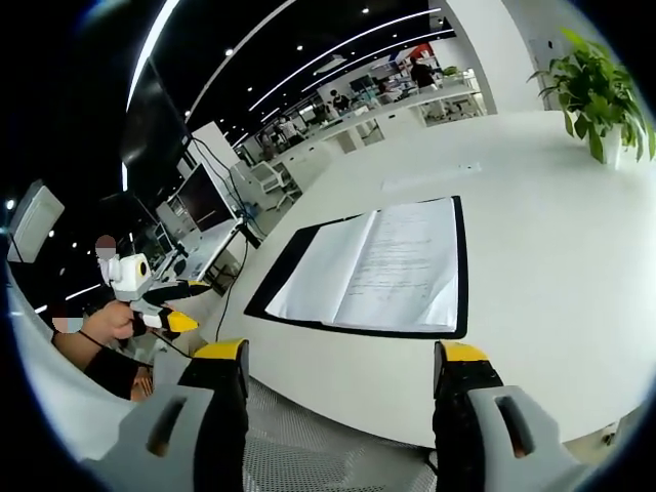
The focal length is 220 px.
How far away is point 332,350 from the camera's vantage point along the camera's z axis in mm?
304

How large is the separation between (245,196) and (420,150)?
3.690m

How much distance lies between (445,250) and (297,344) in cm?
29.4

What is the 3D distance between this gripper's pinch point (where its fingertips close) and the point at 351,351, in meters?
0.183

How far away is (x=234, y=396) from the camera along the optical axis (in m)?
0.086

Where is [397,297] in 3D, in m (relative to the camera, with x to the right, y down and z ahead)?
(0.088, 0.069, 0.304)

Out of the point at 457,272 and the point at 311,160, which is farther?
the point at 311,160

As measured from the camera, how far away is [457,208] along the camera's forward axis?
385 mm

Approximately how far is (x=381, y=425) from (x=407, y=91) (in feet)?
16.380

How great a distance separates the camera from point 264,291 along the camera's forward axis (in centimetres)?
52.5

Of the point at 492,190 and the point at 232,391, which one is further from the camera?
the point at 492,190

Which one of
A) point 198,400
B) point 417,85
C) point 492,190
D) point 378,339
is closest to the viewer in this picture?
point 198,400

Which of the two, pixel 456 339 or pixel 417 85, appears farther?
pixel 417 85

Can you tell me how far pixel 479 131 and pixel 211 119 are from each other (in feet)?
17.157

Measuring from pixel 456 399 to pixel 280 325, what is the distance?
37.8 centimetres

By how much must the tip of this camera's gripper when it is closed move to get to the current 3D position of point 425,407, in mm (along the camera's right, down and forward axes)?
(94, 112, 53)

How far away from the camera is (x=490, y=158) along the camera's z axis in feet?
1.494

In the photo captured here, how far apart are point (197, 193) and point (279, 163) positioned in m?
2.769

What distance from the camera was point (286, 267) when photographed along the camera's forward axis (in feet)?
1.824

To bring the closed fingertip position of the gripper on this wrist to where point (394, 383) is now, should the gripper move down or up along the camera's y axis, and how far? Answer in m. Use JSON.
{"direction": "down", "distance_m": 0.100}

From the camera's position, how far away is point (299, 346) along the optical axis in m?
0.338

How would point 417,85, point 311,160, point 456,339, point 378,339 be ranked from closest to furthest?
point 456,339 → point 378,339 → point 311,160 → point 417,85

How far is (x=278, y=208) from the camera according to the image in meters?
3.548

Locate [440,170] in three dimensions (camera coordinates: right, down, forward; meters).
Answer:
(0.292, -0.227, 0.534)

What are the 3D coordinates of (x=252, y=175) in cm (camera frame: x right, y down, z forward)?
(-143.5, -127.7, 334.0)

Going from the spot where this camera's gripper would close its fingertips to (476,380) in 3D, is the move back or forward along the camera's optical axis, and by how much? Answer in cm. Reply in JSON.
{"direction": "back", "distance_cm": 4.6}

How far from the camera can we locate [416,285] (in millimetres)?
303
